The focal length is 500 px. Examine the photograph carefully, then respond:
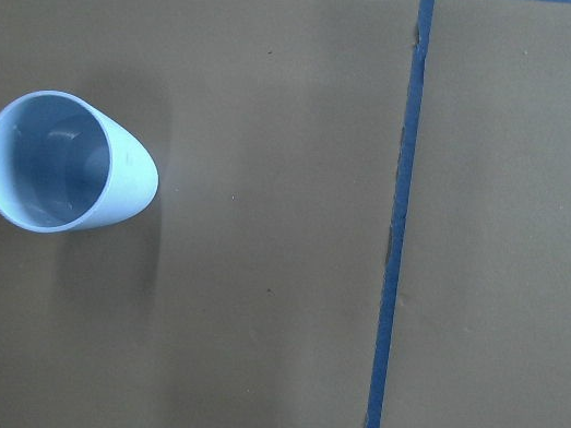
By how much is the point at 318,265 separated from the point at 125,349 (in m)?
0.159

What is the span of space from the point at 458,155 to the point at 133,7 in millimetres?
269

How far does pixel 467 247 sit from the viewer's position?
35.9 cm

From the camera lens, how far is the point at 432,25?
0.367 metres

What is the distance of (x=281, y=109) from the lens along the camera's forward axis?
1.232 ft

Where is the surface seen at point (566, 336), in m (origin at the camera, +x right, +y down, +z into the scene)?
(0.195, 0.085, 0.350)

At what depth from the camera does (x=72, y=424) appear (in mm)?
382

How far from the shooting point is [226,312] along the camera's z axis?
1.228 feet

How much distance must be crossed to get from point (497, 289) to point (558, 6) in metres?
0.207

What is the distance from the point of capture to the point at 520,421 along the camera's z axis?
13.82 inches

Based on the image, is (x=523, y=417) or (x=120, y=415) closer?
(x=523, y=417)

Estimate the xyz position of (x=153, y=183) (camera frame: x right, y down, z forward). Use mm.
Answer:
(-97, -22, 369)

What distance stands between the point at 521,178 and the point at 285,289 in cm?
18.6

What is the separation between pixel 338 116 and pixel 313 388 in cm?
19.9

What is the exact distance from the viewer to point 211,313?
37.5 cm

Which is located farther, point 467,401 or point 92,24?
point 92,24

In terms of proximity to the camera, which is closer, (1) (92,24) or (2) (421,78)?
(2) (421,78)

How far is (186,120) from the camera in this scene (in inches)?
15.04

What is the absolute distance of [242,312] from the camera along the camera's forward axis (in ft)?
1.224

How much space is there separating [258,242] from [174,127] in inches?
4.28

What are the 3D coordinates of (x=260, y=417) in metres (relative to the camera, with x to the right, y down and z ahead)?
(-0.018, 0.149, 0.369)
